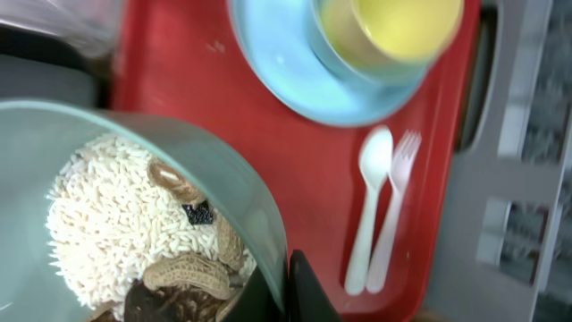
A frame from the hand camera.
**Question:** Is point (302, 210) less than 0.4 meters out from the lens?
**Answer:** yes

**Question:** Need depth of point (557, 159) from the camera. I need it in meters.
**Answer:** 0.21 meters.

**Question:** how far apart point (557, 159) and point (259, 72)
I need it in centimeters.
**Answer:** Best guess: 23 centimeters.

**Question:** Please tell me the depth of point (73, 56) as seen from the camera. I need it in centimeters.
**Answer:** The camera is 19 centimeters from point (73, 56).

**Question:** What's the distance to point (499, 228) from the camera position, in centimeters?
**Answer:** It's roughly 24 centimeters from the lens.

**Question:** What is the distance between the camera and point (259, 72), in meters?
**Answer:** About 0.22 meters.

